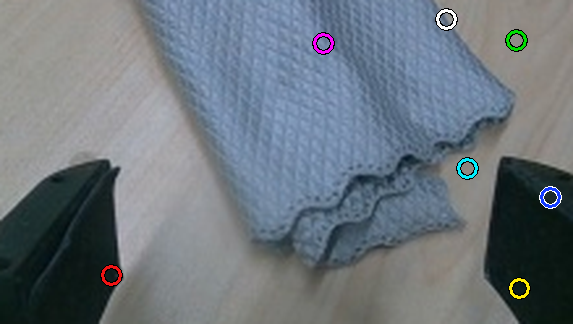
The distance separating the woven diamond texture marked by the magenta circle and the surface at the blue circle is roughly 0.077 meters.
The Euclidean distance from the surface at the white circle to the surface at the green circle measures 0.023 meters.
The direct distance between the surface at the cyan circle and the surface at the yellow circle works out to 0.058 meters.
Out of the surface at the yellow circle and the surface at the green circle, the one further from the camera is the surface at the green circle.
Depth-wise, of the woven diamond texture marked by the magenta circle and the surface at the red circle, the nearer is the surface at the red circle.
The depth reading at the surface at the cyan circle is 0.147 meters.
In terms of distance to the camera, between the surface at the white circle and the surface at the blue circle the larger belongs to the surface at the white circle.
